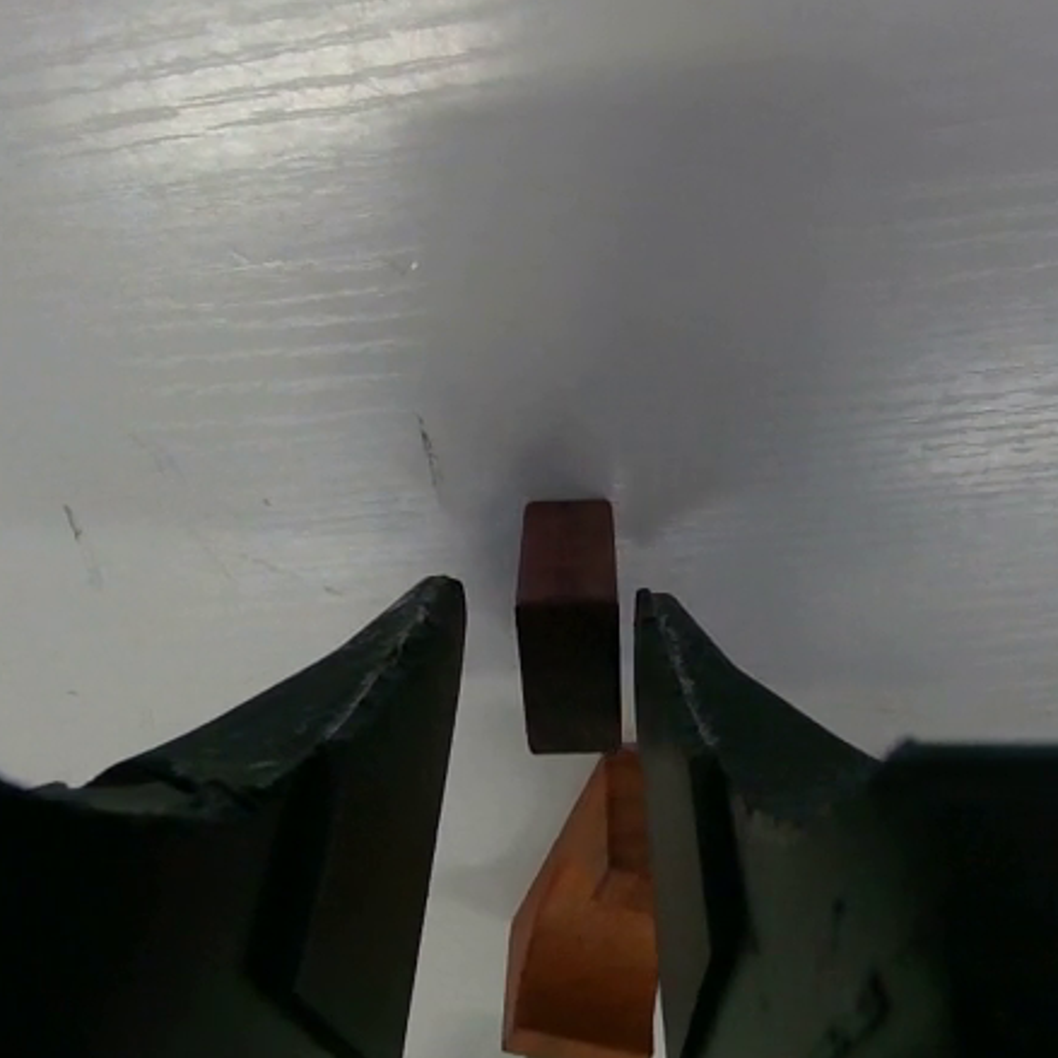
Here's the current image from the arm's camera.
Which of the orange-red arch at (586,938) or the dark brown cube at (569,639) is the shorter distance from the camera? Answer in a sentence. Between the orange-red arch at (586,938) and the dark brown cube at (569,639), the one that comes first in depth is the dark brown cube.
